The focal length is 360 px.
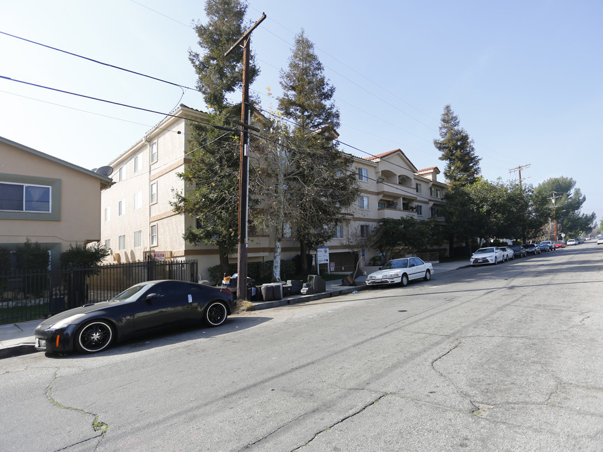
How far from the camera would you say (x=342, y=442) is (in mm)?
3275

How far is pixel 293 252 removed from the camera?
24.8 m

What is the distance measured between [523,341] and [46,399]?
294 inches

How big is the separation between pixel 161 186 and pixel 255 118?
7.98 m

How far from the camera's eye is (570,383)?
4410 mm

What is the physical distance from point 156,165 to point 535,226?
5109cm

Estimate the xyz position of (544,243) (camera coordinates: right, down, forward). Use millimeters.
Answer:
(35788, 2629, 52967)

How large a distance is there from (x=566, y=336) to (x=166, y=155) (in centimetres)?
2103

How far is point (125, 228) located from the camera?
26.7 m

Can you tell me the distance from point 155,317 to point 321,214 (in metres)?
12.2

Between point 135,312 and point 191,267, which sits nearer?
point 135,312

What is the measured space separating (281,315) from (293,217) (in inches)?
268

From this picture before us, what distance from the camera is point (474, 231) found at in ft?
130

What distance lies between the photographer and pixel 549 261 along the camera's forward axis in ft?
91.8

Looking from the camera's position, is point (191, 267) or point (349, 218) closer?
point (191, 267)

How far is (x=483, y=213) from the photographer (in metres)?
39.1

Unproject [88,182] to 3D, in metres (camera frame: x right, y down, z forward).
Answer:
(-10.28, -2.11, 17.56)

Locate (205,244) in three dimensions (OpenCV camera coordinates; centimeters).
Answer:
(-517, 100, 1956)

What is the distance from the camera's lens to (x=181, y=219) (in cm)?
1965

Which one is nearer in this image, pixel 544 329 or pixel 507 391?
pixel 507 391

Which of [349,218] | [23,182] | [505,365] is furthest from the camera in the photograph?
[349,218]

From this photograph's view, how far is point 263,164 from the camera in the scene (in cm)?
2006

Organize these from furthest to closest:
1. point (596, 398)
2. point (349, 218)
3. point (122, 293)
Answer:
point (349, 218), point (122, 293), point (596, 398)
